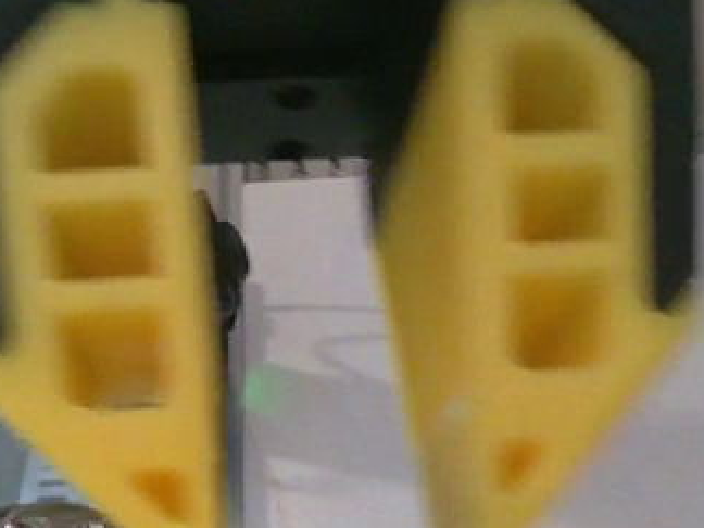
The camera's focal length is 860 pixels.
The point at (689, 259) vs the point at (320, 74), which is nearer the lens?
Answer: point at (689, 259)
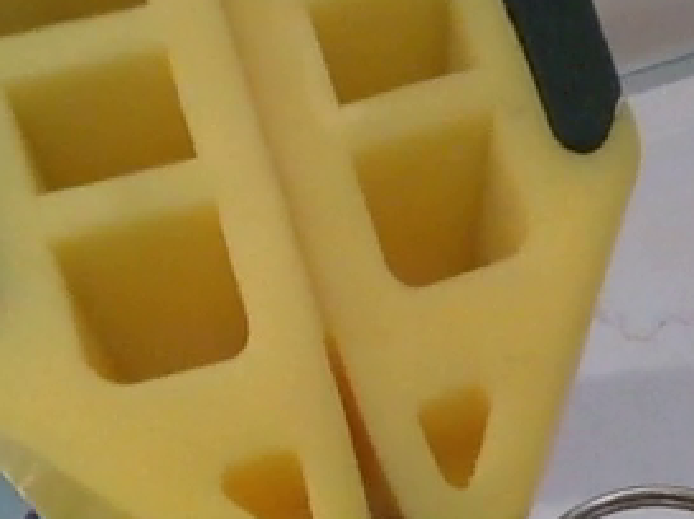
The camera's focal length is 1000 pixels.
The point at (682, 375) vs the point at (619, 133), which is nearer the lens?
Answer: point at (619, 133)
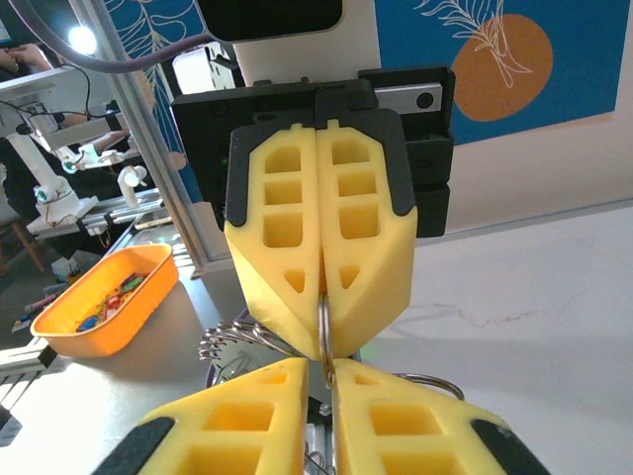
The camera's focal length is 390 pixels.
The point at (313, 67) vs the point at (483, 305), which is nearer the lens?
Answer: point at (313, 67)
